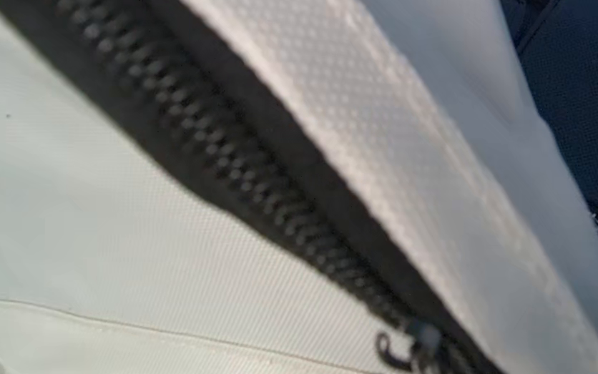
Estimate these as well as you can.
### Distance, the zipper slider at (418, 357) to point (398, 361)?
0.013 meters

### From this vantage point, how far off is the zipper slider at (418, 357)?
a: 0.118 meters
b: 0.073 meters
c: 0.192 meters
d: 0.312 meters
b

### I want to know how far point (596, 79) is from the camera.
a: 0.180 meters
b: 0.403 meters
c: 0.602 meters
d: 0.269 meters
d

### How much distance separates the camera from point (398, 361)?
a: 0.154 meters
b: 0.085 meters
b

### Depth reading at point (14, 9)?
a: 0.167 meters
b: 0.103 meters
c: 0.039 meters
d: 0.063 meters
d

